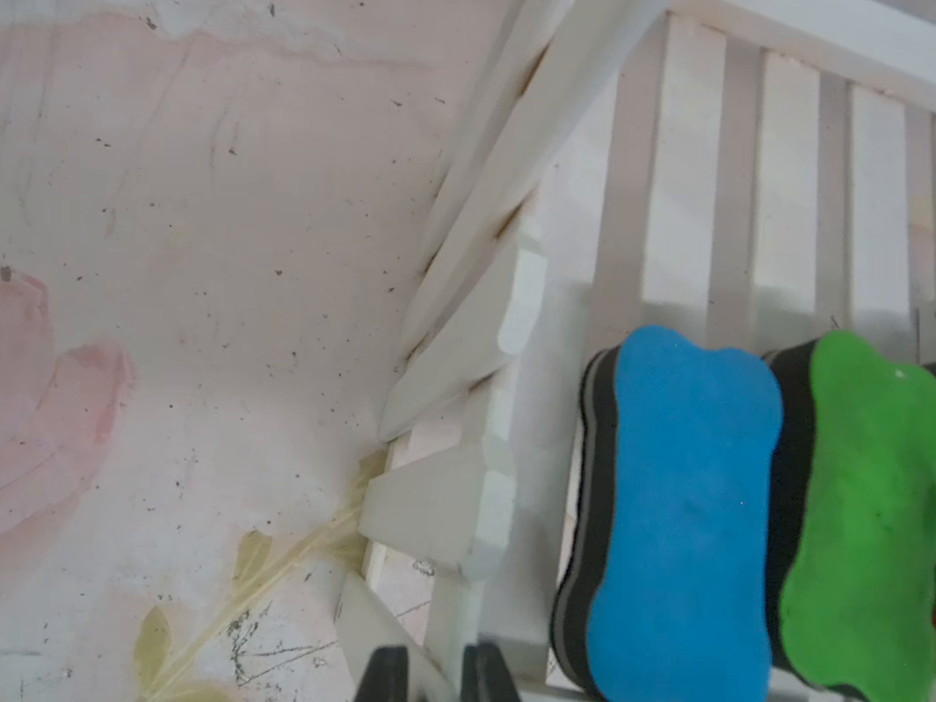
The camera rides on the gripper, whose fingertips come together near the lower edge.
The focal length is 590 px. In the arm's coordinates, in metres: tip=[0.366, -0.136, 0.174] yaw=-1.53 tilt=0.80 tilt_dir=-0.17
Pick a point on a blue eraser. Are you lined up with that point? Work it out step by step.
Blue eraser: pixel (678, 525)
Where the gripper would land if lowered straight down: (434, 680)
Error right in the image ≈ 0.050 m
Error up in the image ≈ 0.023 m
Image right, in the arm's axes = (cos(yaw), sin(yaw)) = (cos(-1.53), sin(-1.53)) = (0.041, -0.999)
Image up, in the arm's axes = (-sin(yaw), cos(yaw)) = (0.999, 0.041)
Move = error right × image right + error up × image up = 0.050 × (0.041, -0.999) + 0.023 × (0.999, 0.041) = (0.025, -0.049) m
New position = tip + move = (0.366, -0.136) + (0.025, -0.049) = (0.391, -0.185) m
Length of the move = √(0.025² + (-0.049)²) = 0.055 m
Lined up (within 0.02 m)? 0.055 ≥ 0.02, so no
